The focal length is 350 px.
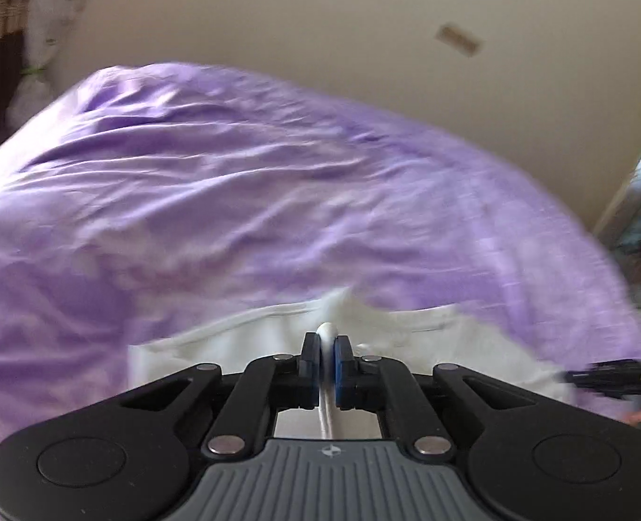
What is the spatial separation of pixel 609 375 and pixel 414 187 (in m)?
0.534

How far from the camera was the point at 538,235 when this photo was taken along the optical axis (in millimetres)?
744

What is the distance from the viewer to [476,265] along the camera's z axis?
0.567 m

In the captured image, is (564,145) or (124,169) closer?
(124,169)

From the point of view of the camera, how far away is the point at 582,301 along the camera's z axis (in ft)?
1.972

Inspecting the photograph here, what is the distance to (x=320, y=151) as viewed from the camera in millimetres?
658

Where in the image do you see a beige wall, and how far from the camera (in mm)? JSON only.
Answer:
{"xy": [306, 6], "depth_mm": 1321}

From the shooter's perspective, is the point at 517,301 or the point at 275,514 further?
the point at 517,301

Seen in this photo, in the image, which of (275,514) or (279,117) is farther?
(279,117)

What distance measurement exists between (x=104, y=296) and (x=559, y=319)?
695 mm

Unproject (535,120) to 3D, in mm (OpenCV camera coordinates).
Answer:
(1325, -864, 1751)

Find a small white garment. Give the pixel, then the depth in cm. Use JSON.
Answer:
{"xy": [244, 345], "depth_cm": 31.1}

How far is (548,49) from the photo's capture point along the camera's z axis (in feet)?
4.743

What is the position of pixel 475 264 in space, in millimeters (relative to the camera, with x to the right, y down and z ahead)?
(268, 6, 569)

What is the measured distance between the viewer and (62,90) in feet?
4.153

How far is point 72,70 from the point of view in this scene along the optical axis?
4.018ft

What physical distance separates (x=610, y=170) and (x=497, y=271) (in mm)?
2477

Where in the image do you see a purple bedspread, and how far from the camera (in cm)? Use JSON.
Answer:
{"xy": [235, 190], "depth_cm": 44.6}

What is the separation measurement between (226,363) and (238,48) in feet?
5.209

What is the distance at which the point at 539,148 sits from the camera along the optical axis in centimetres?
186.8
